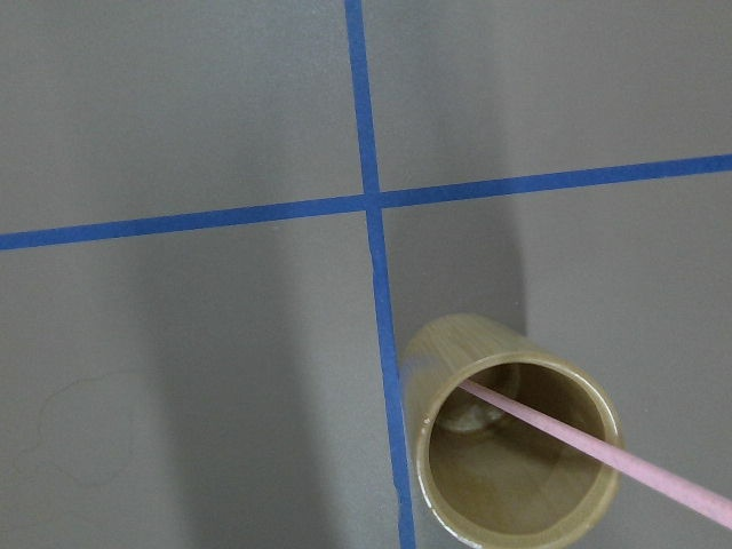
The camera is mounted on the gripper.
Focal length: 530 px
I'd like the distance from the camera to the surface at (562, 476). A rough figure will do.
The range from the camera to the surface at (562, 476) is 236 mm.
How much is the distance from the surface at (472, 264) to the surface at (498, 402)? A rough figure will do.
The 3D distance between the surface at (472, 264) and the surface at (498, 402) comes to 97 mm.
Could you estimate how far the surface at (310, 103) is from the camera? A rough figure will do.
The depth of the surface at (310, 103) is 323 mm.
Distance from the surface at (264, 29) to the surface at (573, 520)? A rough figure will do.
The straight-line distance between the surface at (573, 520) and the surface at (264, 29) is 306 mm.
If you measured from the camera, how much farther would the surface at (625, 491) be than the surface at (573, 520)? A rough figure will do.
The depth of the surface at (625, 491) minus the depth of the surface at (573, 520) comes out to 127 mm.
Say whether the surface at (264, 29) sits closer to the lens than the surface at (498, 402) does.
no
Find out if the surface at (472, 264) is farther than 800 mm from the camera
no
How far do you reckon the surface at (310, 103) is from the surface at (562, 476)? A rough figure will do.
The straight-line distance between the surface at (310, 103) and the surface at (562, 476) is 245 mm.
